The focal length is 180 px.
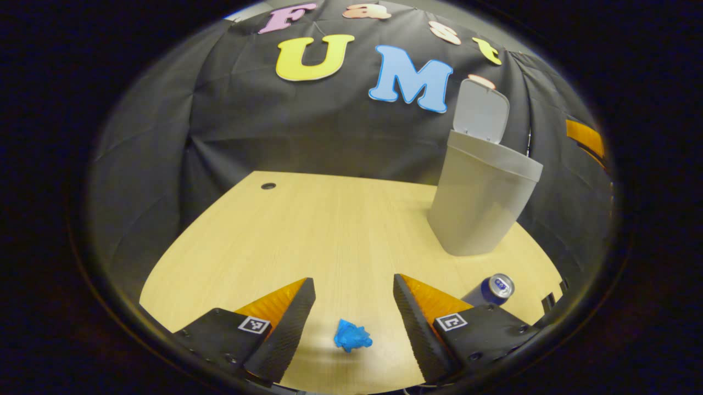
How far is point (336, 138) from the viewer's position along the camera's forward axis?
65.3 centimetres

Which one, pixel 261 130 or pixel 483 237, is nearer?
pixel 483 237

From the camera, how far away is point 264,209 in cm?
47.5

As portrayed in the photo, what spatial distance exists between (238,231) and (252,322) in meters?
0.391

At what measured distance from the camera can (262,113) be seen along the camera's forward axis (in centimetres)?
56.8

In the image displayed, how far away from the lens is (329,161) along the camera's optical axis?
704 millimetres

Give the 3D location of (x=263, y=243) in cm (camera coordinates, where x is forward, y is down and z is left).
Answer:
(35.7, 10.5, 20.0)

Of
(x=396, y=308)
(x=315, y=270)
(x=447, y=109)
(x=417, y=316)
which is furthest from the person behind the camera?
(x=447, y=109)

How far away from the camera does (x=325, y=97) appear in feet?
1.821

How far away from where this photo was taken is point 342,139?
656mm

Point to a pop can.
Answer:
[490,289]

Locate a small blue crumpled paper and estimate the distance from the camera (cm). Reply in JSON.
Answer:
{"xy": [352, 336], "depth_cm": 18.9}

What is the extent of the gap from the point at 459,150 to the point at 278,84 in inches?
27.31

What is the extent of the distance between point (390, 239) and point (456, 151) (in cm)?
29.7

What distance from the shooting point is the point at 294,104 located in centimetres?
56.2

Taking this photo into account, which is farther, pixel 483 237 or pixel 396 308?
pixel 483 237

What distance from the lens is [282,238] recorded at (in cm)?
38.1

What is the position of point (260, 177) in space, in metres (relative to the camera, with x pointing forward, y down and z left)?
(0.673, -0.122, 0.387)

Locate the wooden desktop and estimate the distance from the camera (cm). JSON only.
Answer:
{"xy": [307, 230], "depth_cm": 41.8}

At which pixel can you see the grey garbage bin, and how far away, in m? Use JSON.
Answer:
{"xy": [478, 197], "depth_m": 0.289}

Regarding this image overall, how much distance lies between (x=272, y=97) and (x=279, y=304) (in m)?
0.759
